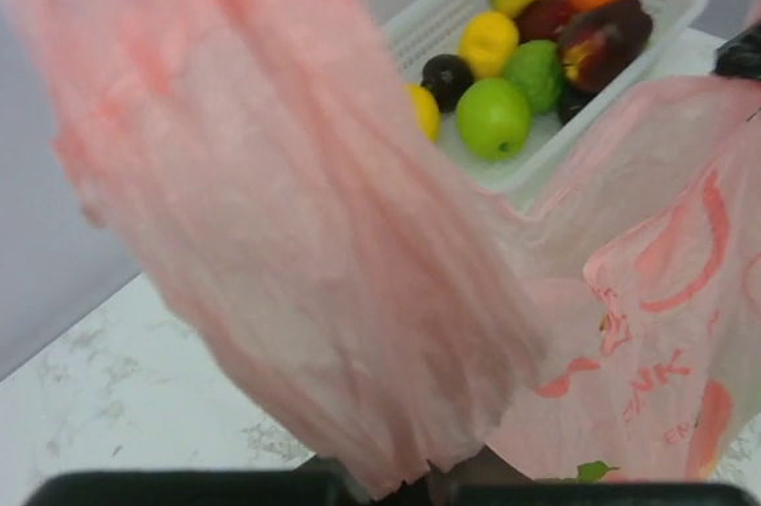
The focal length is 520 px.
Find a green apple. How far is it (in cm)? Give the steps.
Position in the image: (493, 114)
Edge pixels: (493, 78), (493, 160)
Apparent size = 160 − 78 = 82 px
Real size ≈ 8.1 cm
Distance from the camera = focal length × real size ÷ apparent size = 520 × 8.1 ÷ 82 = 51.4 cm
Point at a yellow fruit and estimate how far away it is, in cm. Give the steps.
Position in the image: (491, 36)
Edge pixels: (465, 32), (509, 58)
Apparent size = √((509 − 465)² + (58 − 32)²) = 51 px
Real size ≈ 6.1 cm
Distance from the camera = focal length × real size ÷ apparent size = 520 × 6.1 ÷ 51 = 62.2 cm
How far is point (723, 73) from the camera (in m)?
0.254
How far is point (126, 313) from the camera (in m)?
0.571
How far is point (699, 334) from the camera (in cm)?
23.7
